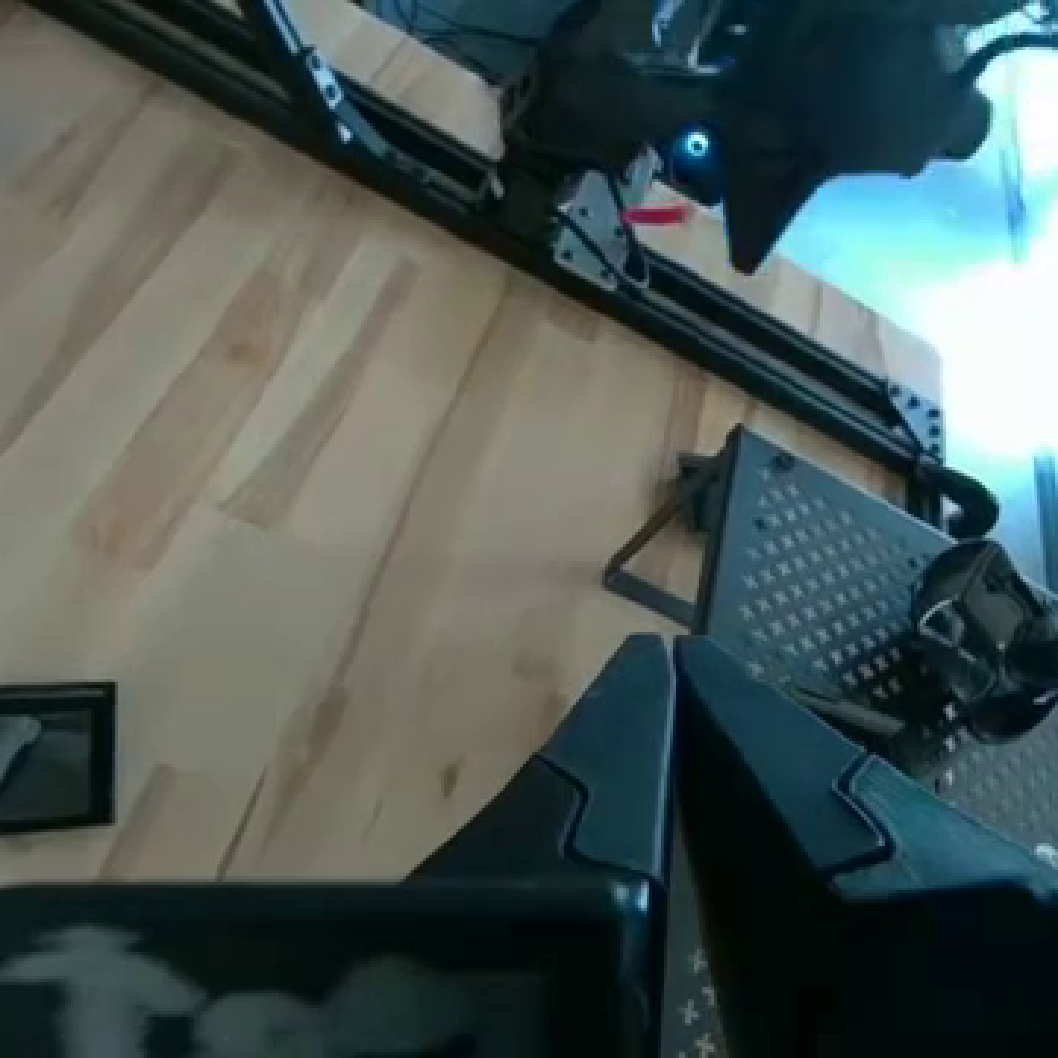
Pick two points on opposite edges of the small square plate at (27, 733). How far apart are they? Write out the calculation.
Physical size ≈ 5.9 cm
Edges: (23, 686), (23, 830)
Size in the image = 830 − 686 = 144 px
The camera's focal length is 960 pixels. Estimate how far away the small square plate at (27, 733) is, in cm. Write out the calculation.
Distance from the camera = focal length × physical size / size in the image = 960 × 5.9 / 144 = 39.3 cm
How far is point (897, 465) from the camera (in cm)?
75.1
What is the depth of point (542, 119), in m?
0.582
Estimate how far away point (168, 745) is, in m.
0.424
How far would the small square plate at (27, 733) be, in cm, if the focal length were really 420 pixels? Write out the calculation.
Distance from the camera = focal length × physical size / size in the image = 420 × 5.9 / 144 = 17.2 cm
